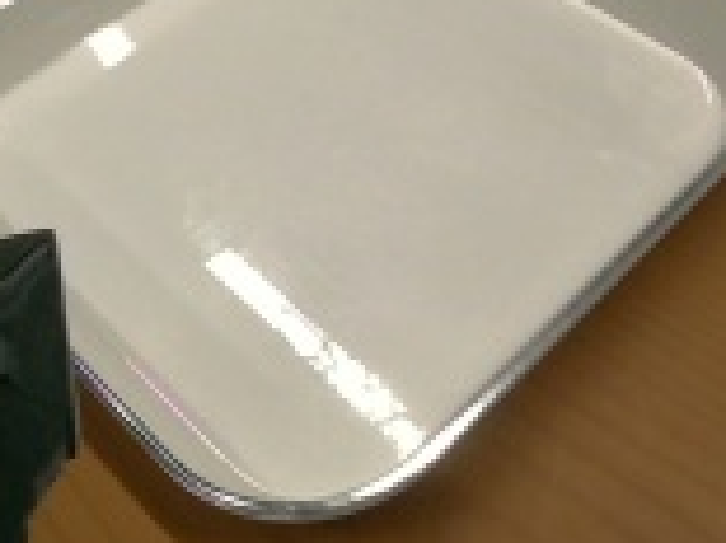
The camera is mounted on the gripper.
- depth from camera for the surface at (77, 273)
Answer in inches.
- 8.3 inches
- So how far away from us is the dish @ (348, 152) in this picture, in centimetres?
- 22.0 centimetres
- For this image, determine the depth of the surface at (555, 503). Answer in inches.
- 6.8 inches
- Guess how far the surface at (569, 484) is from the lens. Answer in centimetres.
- 17.4 centimetres
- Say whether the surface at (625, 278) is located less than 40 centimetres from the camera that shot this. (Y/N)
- Y
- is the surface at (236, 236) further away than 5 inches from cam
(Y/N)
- Y
